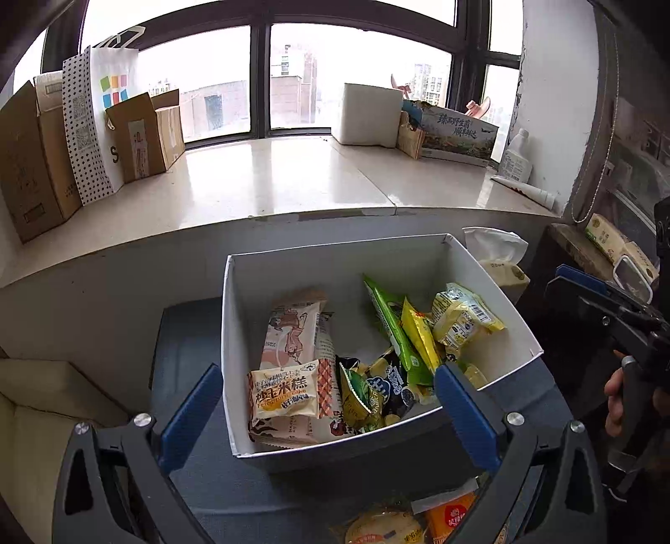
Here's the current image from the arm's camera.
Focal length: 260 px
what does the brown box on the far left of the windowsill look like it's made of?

cardboard

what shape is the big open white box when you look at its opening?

roughly rectangular

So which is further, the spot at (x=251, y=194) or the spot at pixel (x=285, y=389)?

spot at (x=251, y=194)

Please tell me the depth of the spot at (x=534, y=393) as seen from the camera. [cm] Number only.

27.0

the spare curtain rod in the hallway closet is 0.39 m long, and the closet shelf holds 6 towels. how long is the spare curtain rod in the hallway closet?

the spare curtain rod is 0.39 m long.

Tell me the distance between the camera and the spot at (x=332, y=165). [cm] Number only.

47.6

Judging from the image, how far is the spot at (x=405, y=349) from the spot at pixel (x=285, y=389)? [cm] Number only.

13.0

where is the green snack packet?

the green packet is in the open white box, next to a yellow packet.

